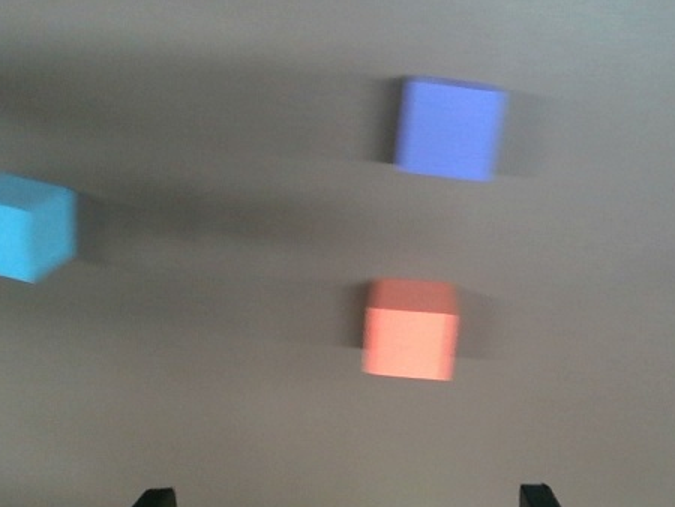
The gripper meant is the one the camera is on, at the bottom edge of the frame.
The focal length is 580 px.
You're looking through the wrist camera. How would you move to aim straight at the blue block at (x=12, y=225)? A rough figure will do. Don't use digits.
Twenty-seven centimetres to the left, seven centimetres up.

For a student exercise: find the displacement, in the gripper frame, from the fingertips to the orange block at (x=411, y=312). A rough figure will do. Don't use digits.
Three centimetres to the right, one centimetre up, twenty-eight centimetres forward.

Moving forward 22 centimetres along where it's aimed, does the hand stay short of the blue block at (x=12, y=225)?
Yes.

